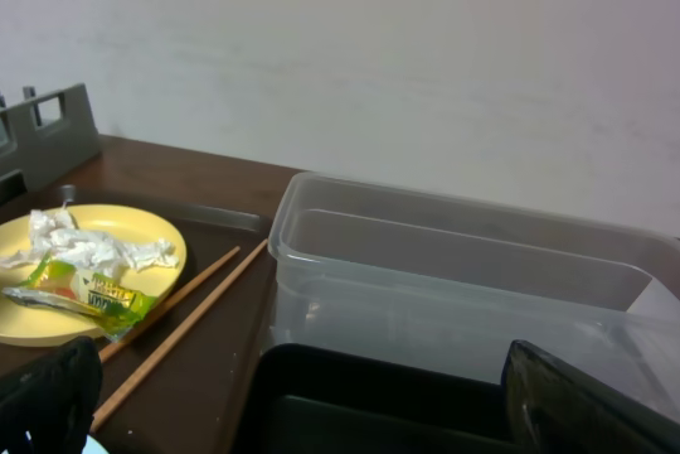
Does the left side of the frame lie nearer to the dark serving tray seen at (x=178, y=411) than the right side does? yes
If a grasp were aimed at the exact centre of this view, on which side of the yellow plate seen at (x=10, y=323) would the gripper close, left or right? right
